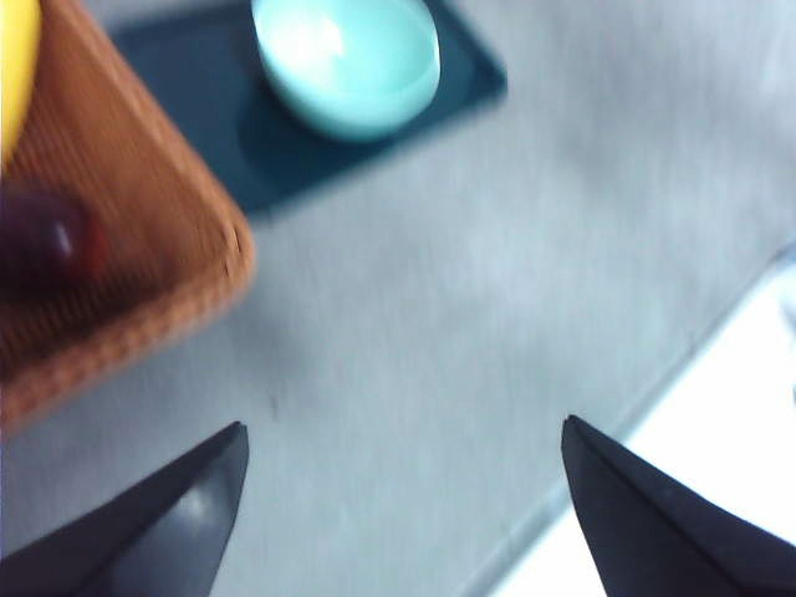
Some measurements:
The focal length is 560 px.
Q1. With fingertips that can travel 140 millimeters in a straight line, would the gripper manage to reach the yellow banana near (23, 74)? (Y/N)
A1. N

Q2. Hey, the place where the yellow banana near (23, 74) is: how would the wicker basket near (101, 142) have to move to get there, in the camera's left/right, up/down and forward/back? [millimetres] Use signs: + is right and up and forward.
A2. (-28, +29, -24)

